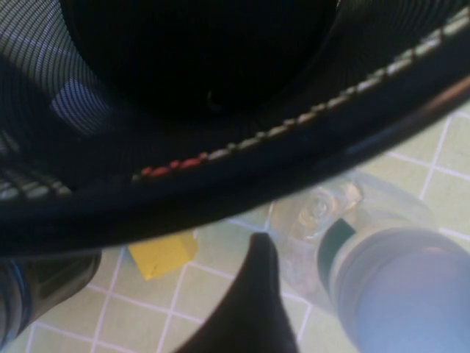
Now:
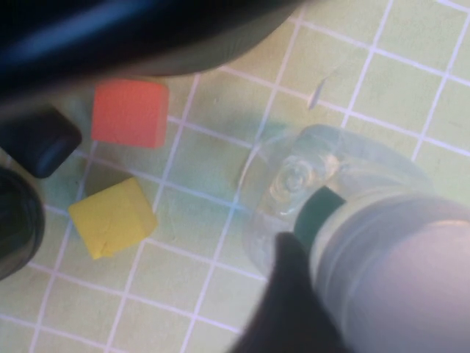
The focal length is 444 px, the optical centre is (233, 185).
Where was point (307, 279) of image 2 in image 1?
on the gripper
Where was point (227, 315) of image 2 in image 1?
hidden
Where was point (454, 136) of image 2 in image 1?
out of view
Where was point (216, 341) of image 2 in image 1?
hidden
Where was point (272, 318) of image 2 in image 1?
on the gripper
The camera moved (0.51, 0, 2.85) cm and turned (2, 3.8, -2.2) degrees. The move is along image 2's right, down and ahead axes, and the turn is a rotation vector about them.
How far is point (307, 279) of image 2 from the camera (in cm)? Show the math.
Match in image 1: it moves with the camera, so can't triangulate
Depth by eye ≈ 9.1 cm
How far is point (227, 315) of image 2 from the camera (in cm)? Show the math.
Match in image 1: hidden, so can't triangulate
Depth by eye ≈ 29.0 cm
